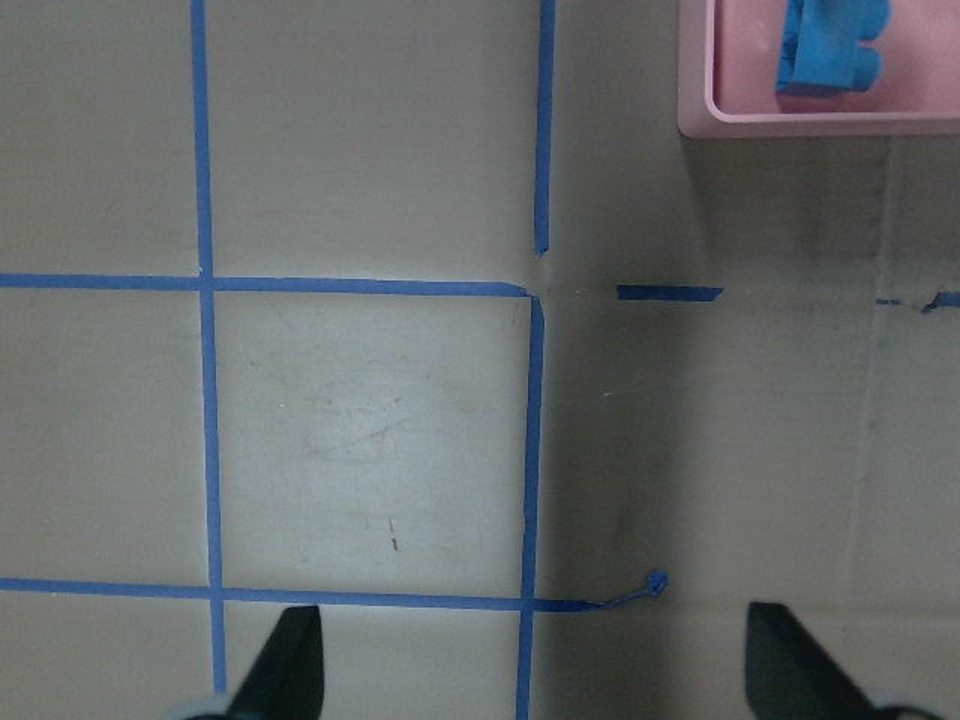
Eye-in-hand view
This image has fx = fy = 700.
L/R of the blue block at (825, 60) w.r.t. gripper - Right
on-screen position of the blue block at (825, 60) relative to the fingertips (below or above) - Above
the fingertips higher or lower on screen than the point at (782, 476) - Lower
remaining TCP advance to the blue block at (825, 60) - 11.9 inches
